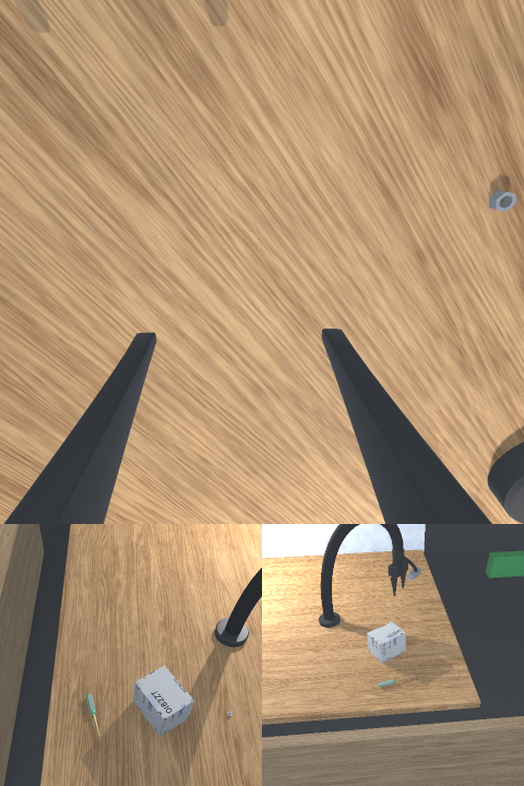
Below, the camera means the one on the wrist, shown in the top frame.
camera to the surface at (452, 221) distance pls 17.9 centimetres
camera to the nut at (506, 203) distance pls 17.5 centimetres
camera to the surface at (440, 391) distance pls 23.0 centimetres
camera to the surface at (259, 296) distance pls 18.7 centimetres
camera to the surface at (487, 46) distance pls 14.7 centimetres
